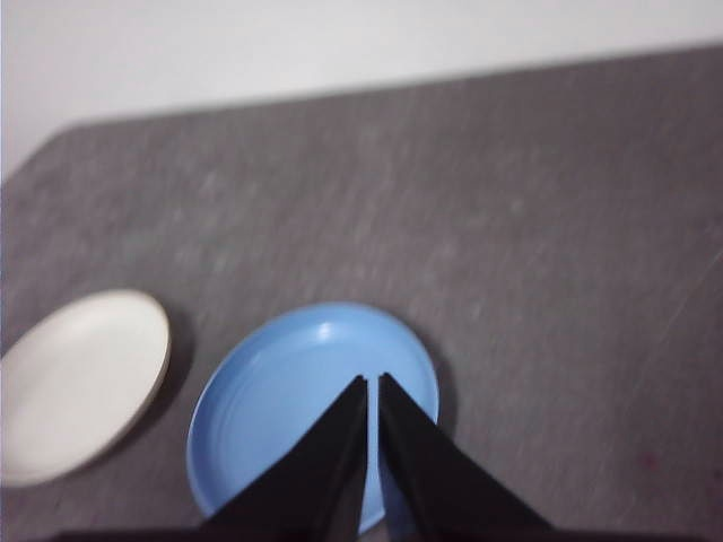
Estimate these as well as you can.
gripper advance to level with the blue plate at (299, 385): 26 centimetres
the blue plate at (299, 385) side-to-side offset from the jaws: left by 6 centimetres
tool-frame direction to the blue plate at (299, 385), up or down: down
